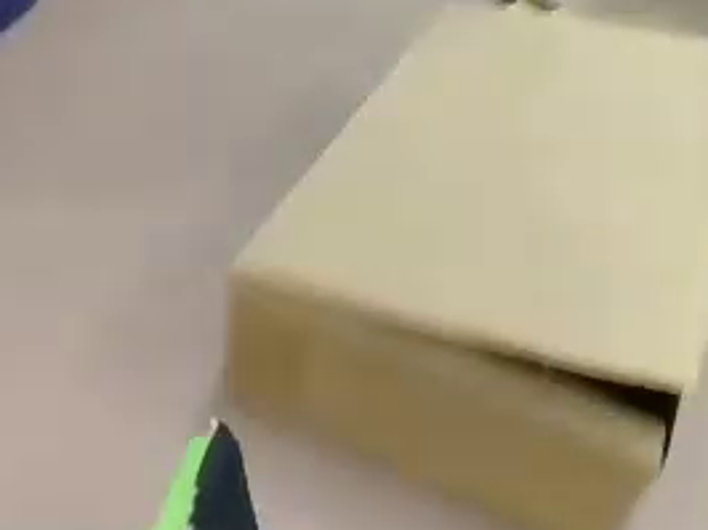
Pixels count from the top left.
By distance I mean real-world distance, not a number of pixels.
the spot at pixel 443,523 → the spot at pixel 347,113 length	0.266 meters
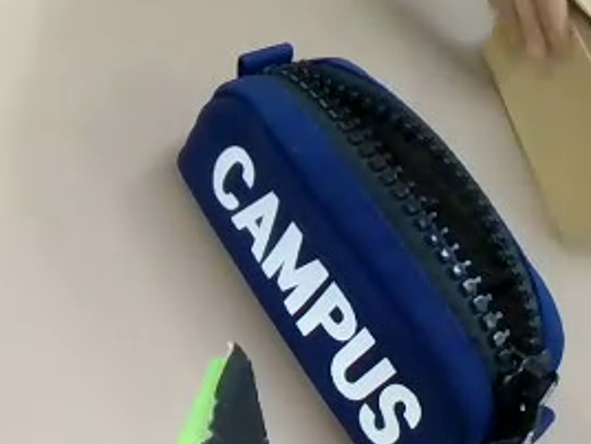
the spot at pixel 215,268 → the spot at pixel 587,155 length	0.244 meters
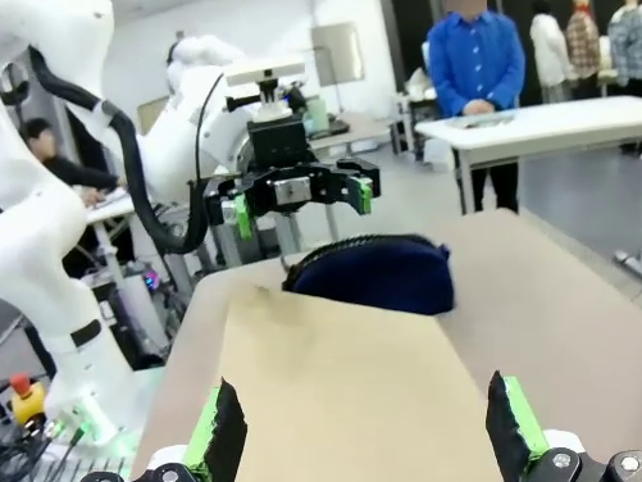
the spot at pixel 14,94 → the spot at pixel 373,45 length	4.574 meters
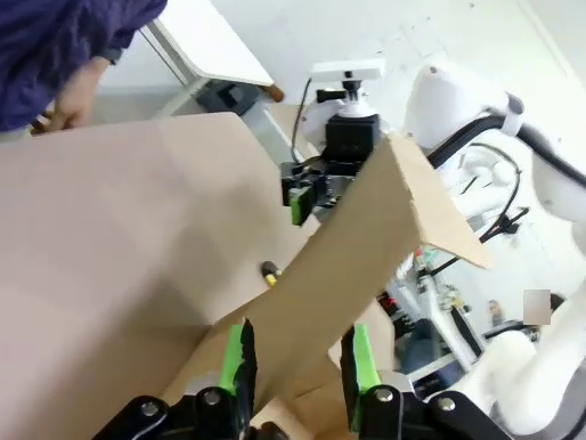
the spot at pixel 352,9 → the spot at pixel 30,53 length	3.067 meters
